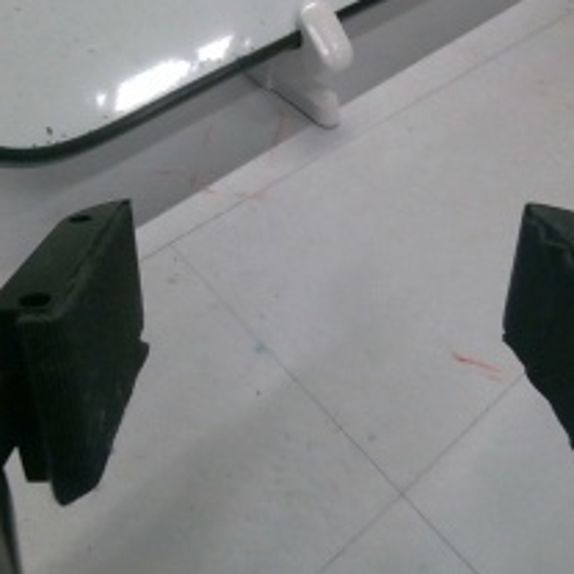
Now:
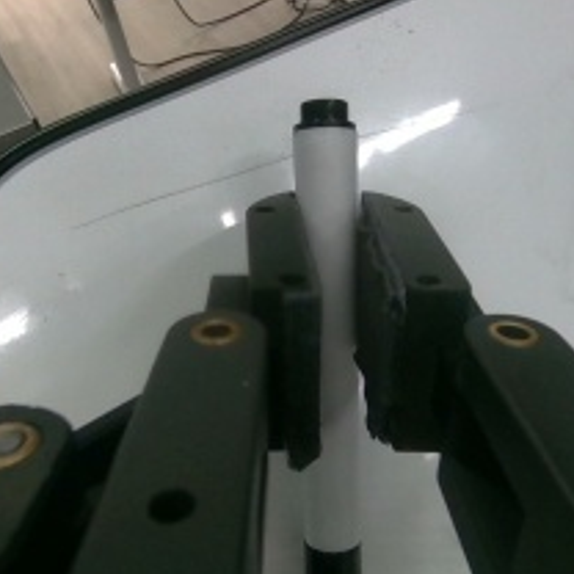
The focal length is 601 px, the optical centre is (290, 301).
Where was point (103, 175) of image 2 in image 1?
out of view
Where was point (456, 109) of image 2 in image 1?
out of view
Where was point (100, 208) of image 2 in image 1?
out of view
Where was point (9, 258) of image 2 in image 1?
out of view
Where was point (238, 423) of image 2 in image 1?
on the gripper
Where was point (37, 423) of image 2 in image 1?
on the gripper
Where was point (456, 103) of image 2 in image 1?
out of view
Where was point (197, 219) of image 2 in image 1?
out of view
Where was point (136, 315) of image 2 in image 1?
out of view
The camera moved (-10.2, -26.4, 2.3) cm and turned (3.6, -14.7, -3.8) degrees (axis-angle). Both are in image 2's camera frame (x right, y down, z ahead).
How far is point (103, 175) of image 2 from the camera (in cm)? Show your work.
Match in image 1: out of view, so can't triangulate
Estimated depth ≈ 10.8 cm
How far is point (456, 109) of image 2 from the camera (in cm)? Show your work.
Match in image 1: out of view, so can't triangulate
Estimated depth ≈ 12.7 cm
